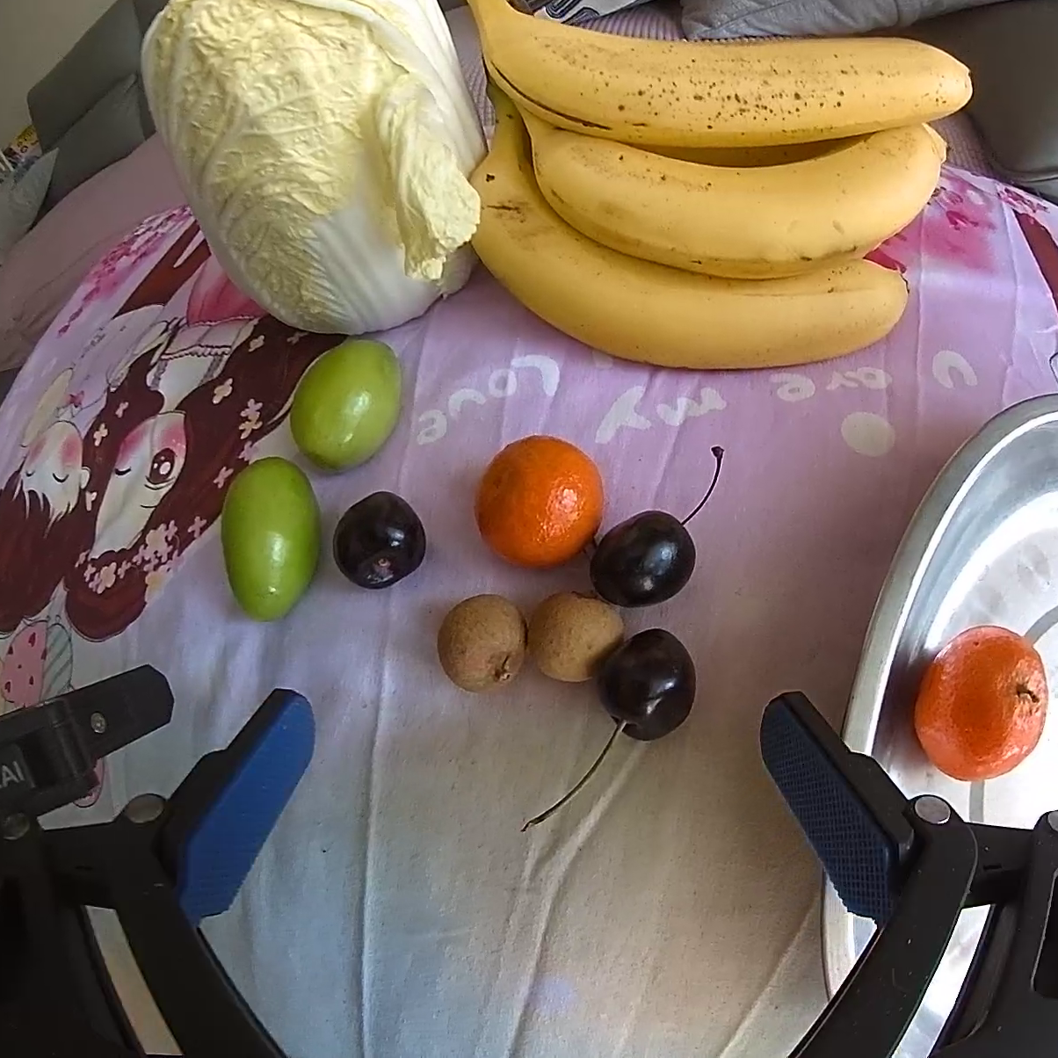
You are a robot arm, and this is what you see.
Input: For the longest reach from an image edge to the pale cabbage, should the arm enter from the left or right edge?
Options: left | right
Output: right
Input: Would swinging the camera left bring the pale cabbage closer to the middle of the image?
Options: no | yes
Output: yes
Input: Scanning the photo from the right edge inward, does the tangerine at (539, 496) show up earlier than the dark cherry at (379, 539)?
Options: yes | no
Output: yes
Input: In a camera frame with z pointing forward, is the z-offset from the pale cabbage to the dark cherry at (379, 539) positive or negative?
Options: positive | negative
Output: positive
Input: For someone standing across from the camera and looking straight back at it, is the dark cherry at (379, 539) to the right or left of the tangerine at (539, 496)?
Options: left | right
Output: right
